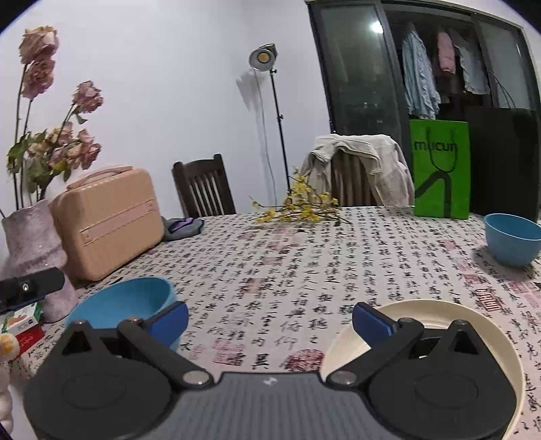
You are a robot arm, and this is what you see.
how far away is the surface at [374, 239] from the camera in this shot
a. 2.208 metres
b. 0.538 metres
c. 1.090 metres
b.
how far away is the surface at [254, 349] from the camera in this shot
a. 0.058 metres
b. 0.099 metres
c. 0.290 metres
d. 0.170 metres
c.
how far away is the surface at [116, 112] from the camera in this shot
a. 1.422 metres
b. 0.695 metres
b.
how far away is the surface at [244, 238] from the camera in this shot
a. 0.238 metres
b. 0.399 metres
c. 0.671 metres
c.
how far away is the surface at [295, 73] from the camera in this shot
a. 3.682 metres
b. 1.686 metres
b.
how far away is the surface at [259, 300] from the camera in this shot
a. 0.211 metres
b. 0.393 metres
b.
